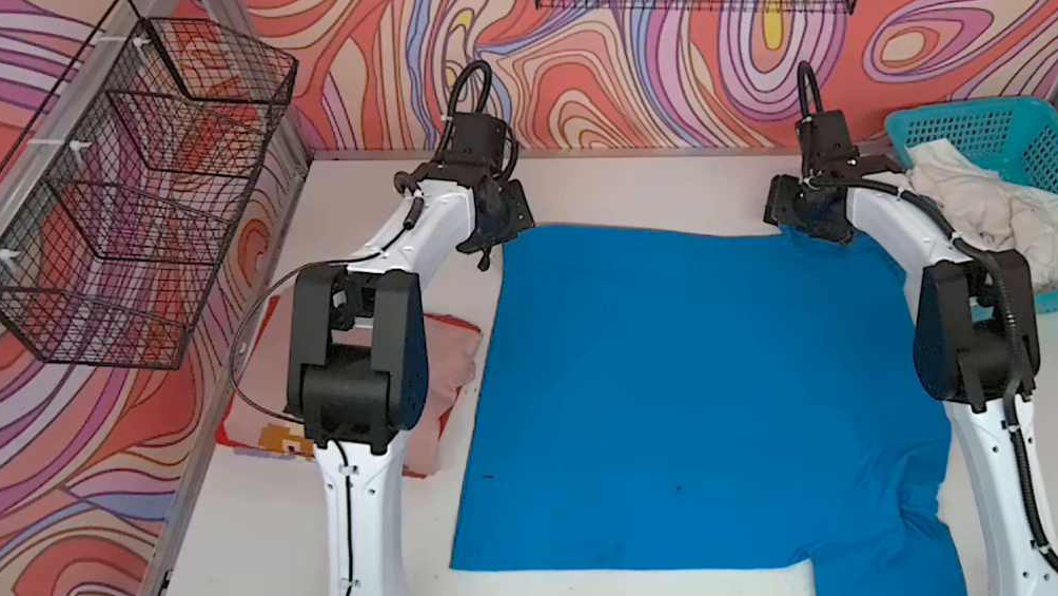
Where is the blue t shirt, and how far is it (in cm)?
(768, 400), 96.3 cm
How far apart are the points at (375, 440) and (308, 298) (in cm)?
12.1
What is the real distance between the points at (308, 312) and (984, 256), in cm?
57.6
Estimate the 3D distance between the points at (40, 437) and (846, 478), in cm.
82.3
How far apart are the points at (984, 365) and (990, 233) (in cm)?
47.9
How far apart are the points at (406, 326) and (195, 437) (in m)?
0.585
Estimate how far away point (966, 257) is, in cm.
69.8
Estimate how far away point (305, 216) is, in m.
1.188
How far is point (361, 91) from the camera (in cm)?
119.0
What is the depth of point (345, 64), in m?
1.150
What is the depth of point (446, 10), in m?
1.089
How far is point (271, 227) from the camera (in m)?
1.193
